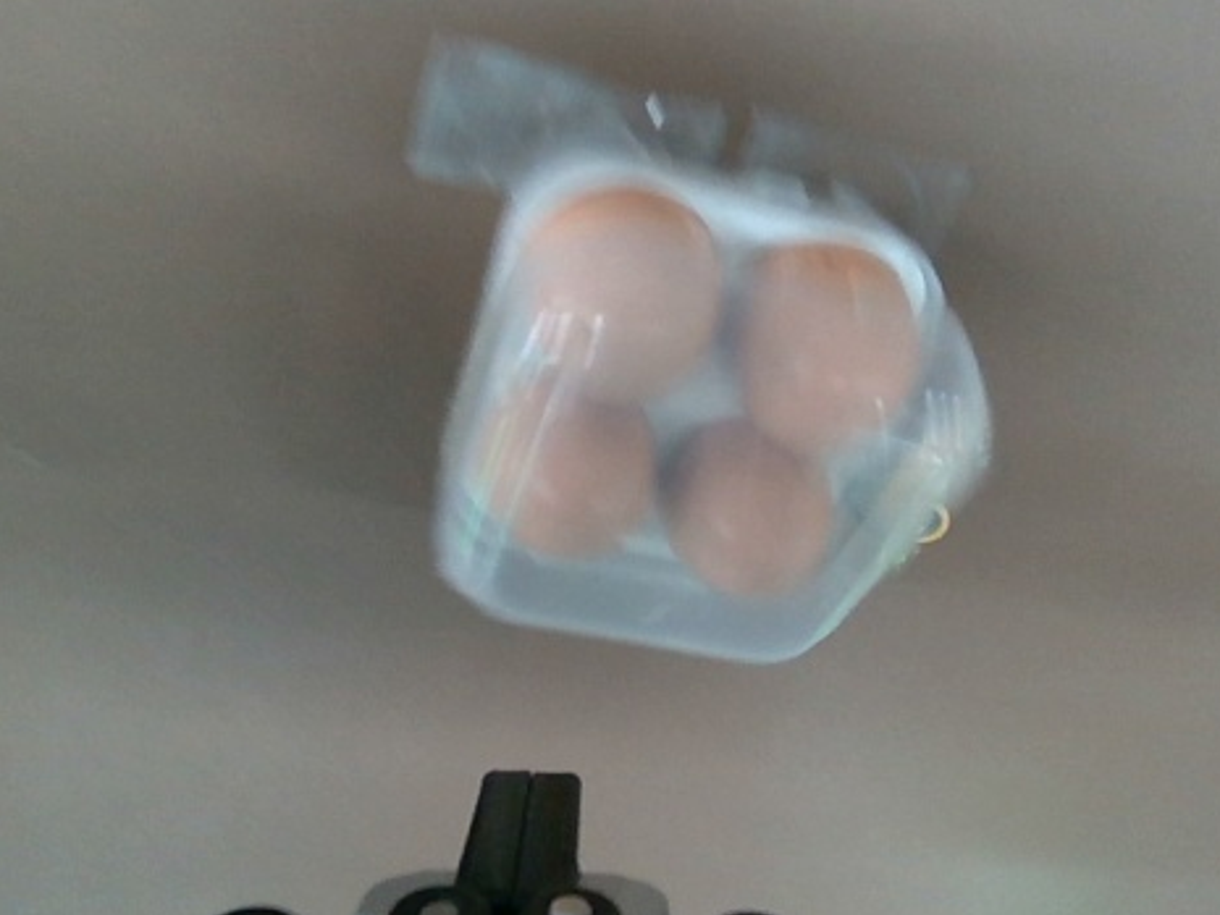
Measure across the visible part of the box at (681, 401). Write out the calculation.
Real size ≈ 14.4 cm
Edges: (639, 644), (731, 115)
Size in pixels = √((731 - 639)² + (644 - 115)²) = 537 px
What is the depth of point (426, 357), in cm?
25.9
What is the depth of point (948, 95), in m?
0.230
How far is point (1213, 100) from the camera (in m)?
0.236
